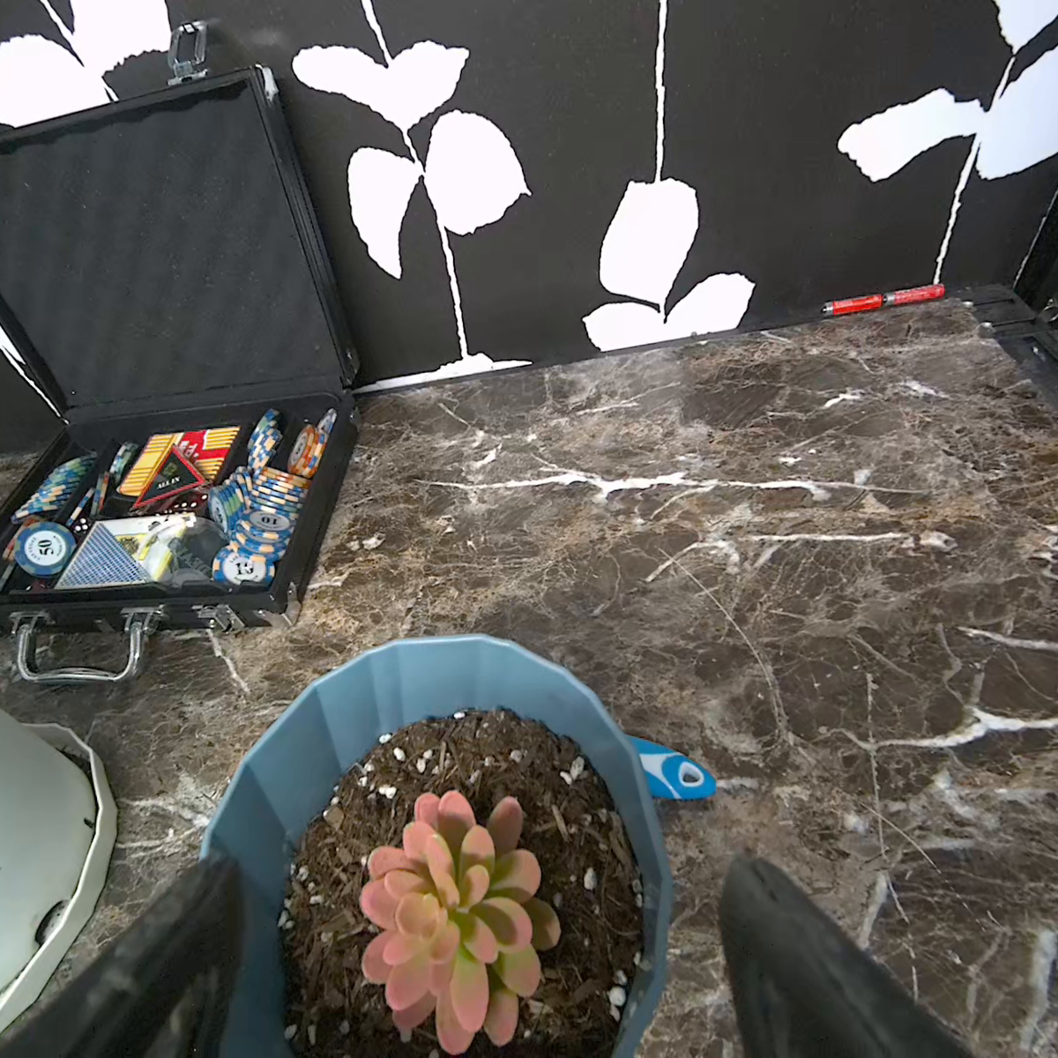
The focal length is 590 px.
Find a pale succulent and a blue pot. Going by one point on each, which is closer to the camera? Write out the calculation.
Pale succulent: pixel (455, 909), depth ~ 17.7 cm
Blue pot: pixel (413, 681), depth ~ 22.2 cm
Depths: 17.7 < 22.2
Answer: pale succulent
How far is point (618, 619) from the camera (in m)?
0.34
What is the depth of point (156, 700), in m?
0.38
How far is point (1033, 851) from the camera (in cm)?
23.8
